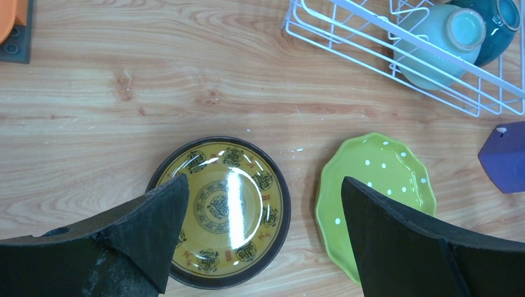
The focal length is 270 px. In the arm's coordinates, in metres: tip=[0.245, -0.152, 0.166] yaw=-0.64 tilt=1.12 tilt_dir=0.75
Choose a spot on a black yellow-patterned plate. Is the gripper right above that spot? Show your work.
Black yellow-patterned plate: pixel (220, 210)
Where the gripper would land: (217, 192)
Offset right in the image ≈ 0.005 m
Offset up in the image ≈ -0.019 m
Image right, in the arm's axes = (cos(yaw), sin(yaw)) = (cos(-0.64), sin(-0.64)) = (0.802, -0.597)
Image up, in the arm's axes = (-sin(yaw), cos(yaw)) = (0.597, 0.802)
Move = offset right · image right + offset up · image up = 0.005 · (0.802, -0.597) + (-0.019) · (0.597, 0.802) = (-0.007, -0.018) m
Goal = tip + move = (0.245, -0.152) + (-0.007, -0.018) = (0.238, -0.170) m
Length of the move = √((-0.007)² + (-0.018)²) = 0.019 m
Lined up (within 0.02 m)? 0.019 < 0.02, so yes
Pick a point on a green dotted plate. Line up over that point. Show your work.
Green dotted plate: pixel (377, 179)
Where the gripper would land: (217, 192)
Offset right in the image ≈ 0.218 m
Offset up in the image ≈ 0.022 m
Image right, in the arm's axes = (cos(yaw), sin(yaw)) = (cos(-0.64), sin(-0.64)) = (0.802, -0.597)
Image up, in the arm's axes = (-sin(yaw), cos(yaw)) = (0.597, 0.802)
Move = offset right · image right + offset up · image up = 0.218 · (0.802, -0.597) + 0.022 · (0.597, 0.802) = (0.188, -0.113) m
Goal = tip + move = (0.245, -0.152) + (0.188, -0.113) = (0.433, -0.265) m
Length of the move = √(0.188² + (-0.113)²) = 0.219 m
Lined up before moving (within 0.02 m)? 0.219 ≥ 0.02, so no
